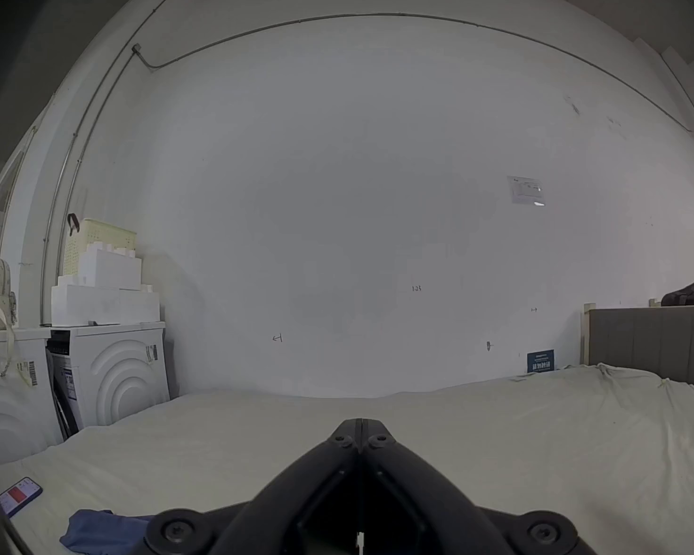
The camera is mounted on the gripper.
From the lens, pixel x=236, y=142 is about 1.36 m away.
In camera coordinates, pixel x=344, y=126 has a depth of 1.31 m.
The depth offset of pixel x=453, y=378 relative to pixel x=491, y=391 is 0.20 m.
